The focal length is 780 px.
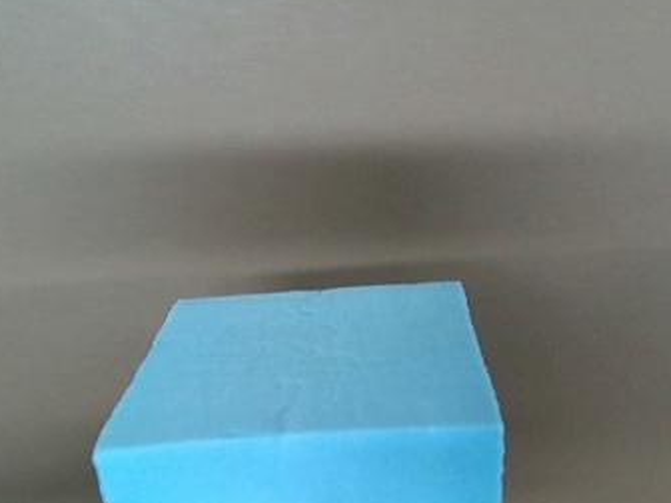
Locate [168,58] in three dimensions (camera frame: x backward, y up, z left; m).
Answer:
(-0.223, 0.054, 0.047)

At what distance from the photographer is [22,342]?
23.9 centimetres

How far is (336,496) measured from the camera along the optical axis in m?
0.122

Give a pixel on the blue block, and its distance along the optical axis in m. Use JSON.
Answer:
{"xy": [300, 482], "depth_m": 0.121}

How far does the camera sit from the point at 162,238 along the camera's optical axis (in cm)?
23.5

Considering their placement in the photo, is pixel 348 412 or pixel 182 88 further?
pixel 182 88

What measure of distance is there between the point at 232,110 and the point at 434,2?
6.6 cm

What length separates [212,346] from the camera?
151 millimetres

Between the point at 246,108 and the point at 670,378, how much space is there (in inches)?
6.56

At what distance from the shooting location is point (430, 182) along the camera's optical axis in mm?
235

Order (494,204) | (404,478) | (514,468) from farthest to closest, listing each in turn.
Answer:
(514,468) → (494,204) → (404,478)

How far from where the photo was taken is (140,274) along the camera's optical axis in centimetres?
23.7

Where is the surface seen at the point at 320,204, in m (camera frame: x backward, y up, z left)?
(-0.234, 0.014, 0.004)

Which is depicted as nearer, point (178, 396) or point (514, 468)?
point (178, 396)

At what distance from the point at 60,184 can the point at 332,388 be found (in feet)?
0.431

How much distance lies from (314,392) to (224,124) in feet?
0.386

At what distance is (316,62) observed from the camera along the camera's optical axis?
0.226m

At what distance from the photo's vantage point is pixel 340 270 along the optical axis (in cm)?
24.0
